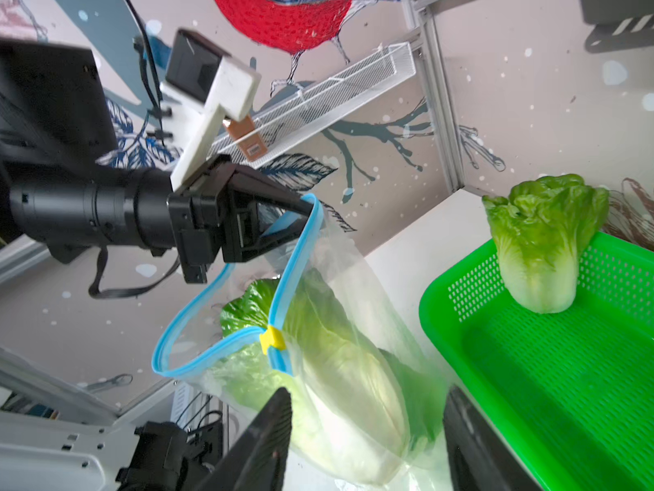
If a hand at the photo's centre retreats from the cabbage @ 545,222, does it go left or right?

left

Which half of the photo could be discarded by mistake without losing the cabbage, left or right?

left

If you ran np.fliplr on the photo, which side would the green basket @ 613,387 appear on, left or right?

left

